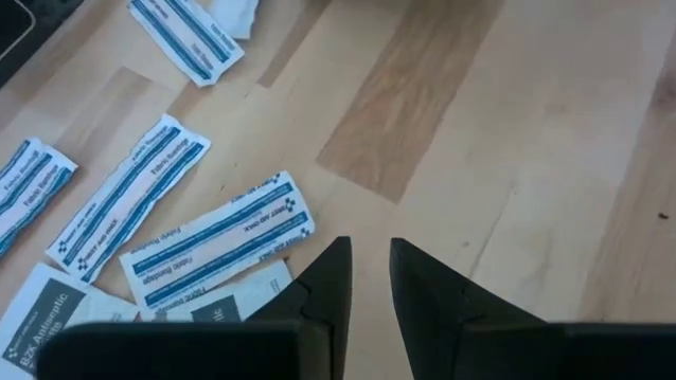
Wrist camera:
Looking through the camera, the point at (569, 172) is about 16.2 cm away.
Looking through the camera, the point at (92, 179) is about 17.6 cm away.
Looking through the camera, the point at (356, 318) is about 14.7 cm away.
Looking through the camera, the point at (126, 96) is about 19.1 cm away.
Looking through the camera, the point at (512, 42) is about 18.7 cm away.
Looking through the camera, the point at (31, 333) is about 15.3 cm away.
